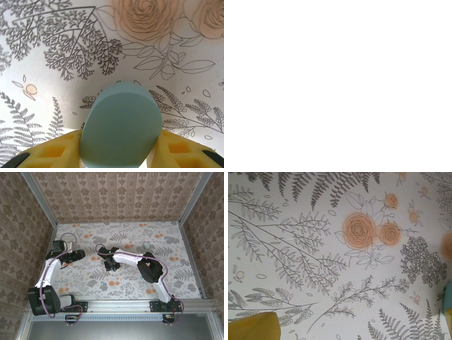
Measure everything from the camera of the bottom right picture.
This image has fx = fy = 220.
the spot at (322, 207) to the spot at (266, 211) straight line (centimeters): 5
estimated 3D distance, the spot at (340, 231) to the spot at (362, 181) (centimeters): 6
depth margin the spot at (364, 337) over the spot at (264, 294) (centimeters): 4
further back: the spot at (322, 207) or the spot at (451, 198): spot at (451, 198)
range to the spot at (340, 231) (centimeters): 23
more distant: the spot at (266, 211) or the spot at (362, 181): spot at (362, 181)
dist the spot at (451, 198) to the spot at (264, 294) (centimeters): 27
